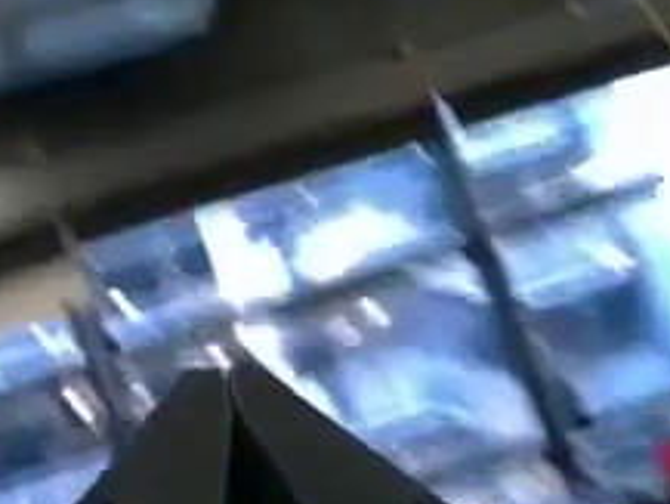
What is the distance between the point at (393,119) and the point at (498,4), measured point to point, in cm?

Roughly 67.9cm.

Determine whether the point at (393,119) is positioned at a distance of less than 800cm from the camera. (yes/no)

yes

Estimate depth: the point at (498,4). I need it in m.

Looks like 4.362m.

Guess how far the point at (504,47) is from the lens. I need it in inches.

Roughly 169.8in.

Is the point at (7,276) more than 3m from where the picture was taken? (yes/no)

yes

